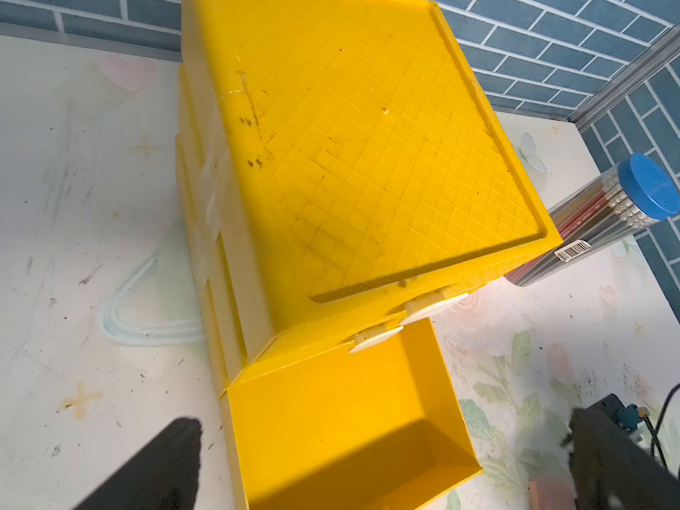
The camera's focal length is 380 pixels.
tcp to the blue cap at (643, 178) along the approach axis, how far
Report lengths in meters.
Estimated 0.285 meters.
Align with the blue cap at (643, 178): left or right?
Going by the photo, right.
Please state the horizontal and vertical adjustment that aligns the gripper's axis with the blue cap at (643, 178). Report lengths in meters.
Move the gripper 0.256 meters right and 0.065 meters down.
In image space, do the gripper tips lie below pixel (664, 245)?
Yes.
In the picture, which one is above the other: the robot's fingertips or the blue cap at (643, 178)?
In the picture, the blue cap at (643, 178) is above the robot's fingertips.
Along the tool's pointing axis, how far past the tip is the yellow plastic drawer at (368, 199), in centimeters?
11.2 centimeters.
